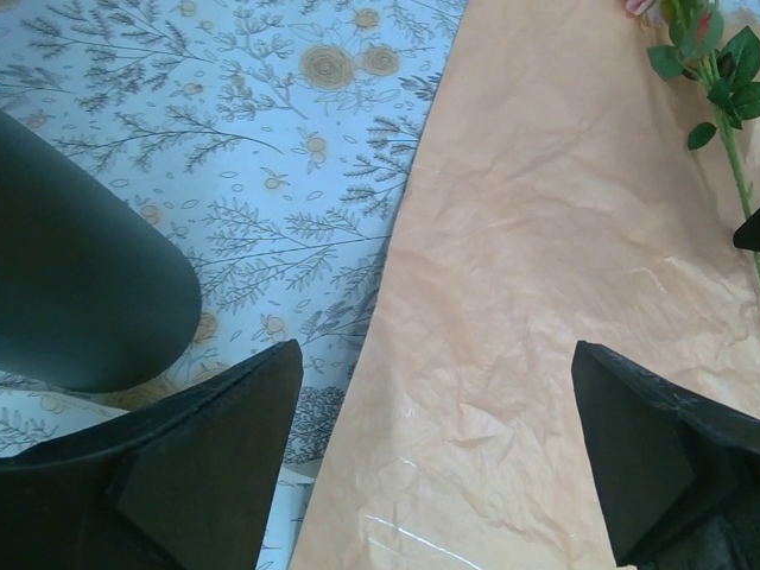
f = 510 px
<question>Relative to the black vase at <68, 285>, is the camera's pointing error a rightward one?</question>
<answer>yes</answer>
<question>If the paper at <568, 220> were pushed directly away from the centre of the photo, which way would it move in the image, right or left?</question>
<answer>right</answer>
